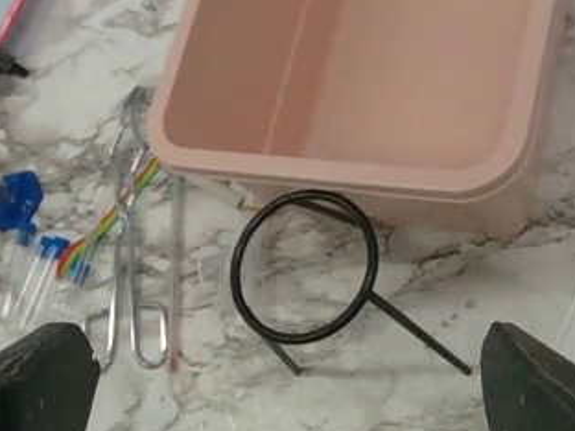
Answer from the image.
Estimate how far from the lens the point at <76, 218> is. -> 65.4 centimetres.
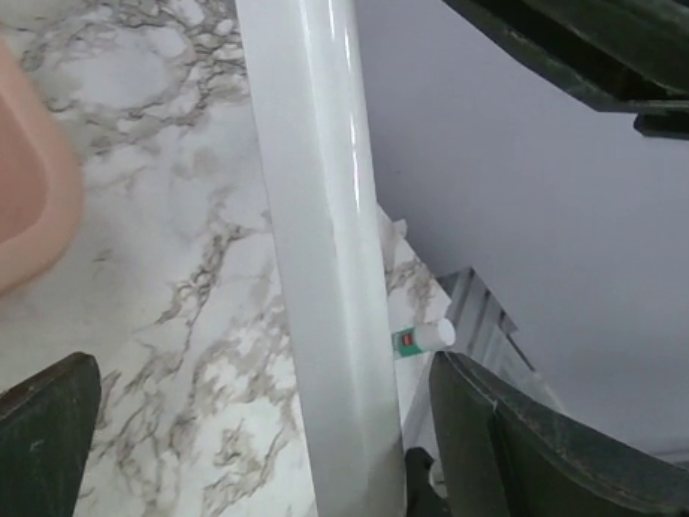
Estimate how far from the lens the point at <0, 100> is. -> 19.4 centimetres.
